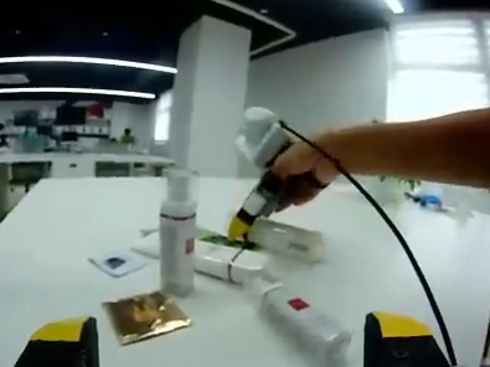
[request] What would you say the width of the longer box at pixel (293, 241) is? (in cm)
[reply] 5 cm or so.
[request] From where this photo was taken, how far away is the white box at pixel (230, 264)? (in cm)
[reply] It's about 28 cm away.
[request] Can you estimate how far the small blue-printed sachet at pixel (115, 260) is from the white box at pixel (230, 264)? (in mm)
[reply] Roughly 145 mm.
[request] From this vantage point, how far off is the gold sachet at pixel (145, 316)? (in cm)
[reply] The depth is 20 cm.
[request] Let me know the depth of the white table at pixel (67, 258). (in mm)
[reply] I'd estimate 284 mm.
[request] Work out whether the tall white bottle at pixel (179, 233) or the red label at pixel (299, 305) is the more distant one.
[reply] The more distant is the tall white bottle.
